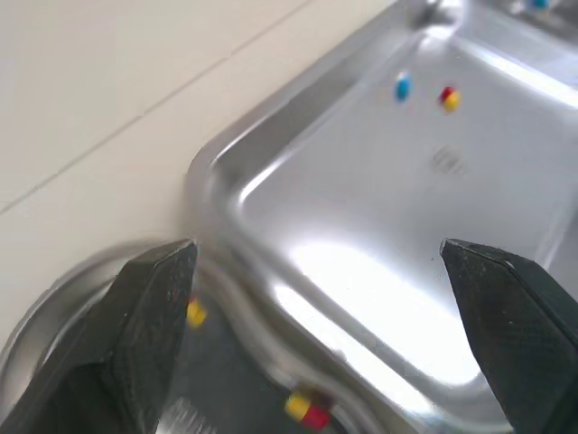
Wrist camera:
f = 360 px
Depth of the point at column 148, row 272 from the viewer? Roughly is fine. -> 3 inches
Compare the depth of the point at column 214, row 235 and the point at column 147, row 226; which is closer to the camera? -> the point at column 214, row 235
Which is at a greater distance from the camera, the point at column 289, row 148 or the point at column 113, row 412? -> the point at column 289, row 148
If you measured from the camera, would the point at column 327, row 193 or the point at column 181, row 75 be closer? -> the point at column 327, row 193
